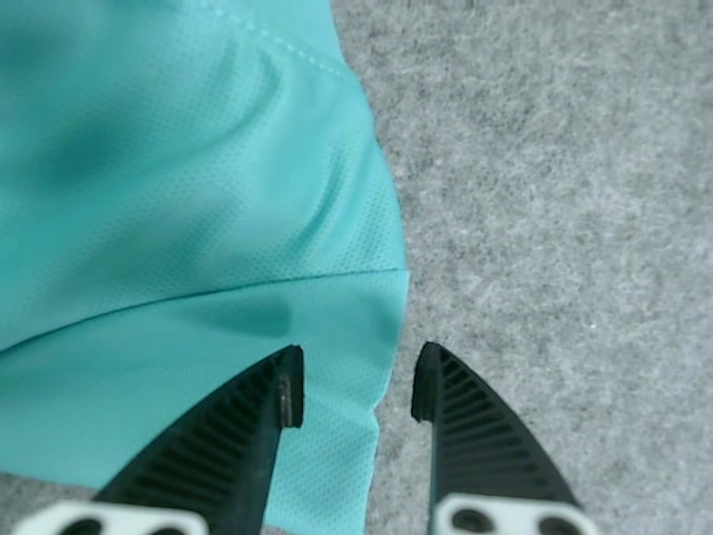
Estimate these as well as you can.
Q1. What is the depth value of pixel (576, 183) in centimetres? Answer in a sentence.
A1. The distance between the camera and pixel (576, 183) comes out to 14.1 cm.

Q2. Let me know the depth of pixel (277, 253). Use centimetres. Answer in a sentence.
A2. Pixel (277, 253) has a depth from the camera of 12.9 cm.

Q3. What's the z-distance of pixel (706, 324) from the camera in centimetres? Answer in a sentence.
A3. Pixel (706, 324) sits 14.2 cm from the camera.

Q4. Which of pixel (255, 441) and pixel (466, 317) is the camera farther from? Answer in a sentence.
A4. In this photo, of pixel (255, 441) and pixel (466, 317), the more distant one is pixel (466, 317).

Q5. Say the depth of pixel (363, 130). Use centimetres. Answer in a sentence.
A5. Looking through the camera, pixel (363, 130) is about 12.9 cm away.

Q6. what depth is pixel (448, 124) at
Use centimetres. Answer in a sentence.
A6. In this image, the depth of pixel (448, 124) is roughly 14.0 cm.

